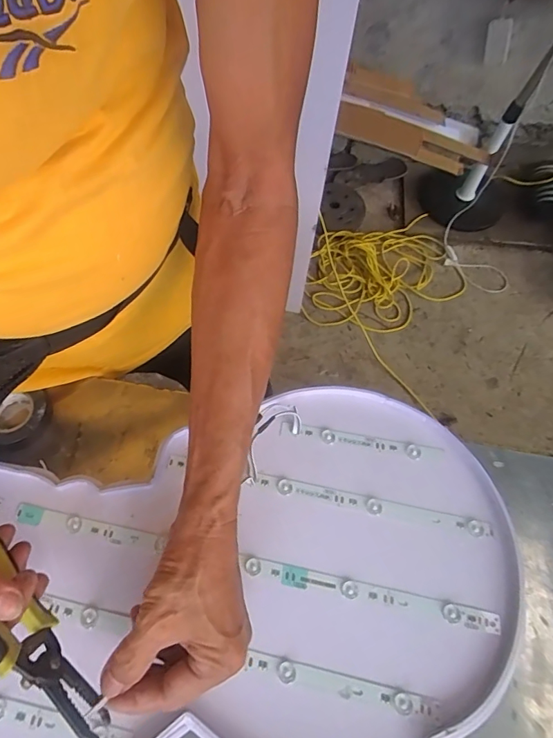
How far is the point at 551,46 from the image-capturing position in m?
1.301

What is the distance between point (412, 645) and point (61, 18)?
0.440 meters

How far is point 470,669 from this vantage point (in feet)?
1.204

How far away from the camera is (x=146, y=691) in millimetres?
301

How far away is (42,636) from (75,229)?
0.273 metres

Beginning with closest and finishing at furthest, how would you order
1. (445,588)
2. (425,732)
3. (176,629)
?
(176,629) < (425,732) < (445,588)

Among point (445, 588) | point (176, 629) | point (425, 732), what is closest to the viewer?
point (176, 629)

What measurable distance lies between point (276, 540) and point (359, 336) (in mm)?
1108

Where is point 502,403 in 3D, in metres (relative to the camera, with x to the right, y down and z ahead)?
(0.618, 0.092, 1.358)

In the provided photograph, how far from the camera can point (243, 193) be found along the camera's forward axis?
0.311 metres

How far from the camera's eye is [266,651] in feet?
1.181

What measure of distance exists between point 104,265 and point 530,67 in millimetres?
1605

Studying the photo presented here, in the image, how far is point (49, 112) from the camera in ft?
0.701

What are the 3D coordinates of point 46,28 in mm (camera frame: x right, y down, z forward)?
(-95, -140, 177)

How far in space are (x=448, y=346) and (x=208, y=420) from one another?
128.7 centimetres

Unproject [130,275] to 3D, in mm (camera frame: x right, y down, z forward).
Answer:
(-108, -70, 332)

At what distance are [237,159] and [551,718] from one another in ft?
1.458

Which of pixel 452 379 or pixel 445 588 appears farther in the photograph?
pixel 452 379

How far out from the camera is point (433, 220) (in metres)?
1.717

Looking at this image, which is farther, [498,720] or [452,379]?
[452,379]

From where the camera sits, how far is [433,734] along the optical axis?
341 mm

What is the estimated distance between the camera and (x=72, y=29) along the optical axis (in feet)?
0.608
